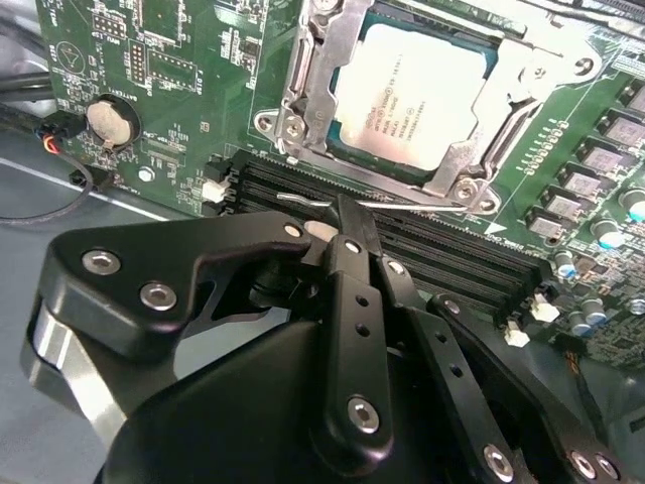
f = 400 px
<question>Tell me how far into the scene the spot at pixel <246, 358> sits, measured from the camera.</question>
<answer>Approximately 7.2 cm.</answer>
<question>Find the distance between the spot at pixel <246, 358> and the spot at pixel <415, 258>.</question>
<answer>About 12.7 cm, straight-line.</answer>
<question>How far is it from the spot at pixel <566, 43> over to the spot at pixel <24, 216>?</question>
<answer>Just about 22.3 cm.</answer>
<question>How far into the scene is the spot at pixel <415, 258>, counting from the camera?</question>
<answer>About 18.5 cm from the camera.</answer>
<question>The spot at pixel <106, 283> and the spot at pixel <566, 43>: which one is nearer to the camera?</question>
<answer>The spot at pixel <106, 283> is closer to the camera.</answer>
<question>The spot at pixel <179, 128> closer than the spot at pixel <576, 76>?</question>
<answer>No</answer>
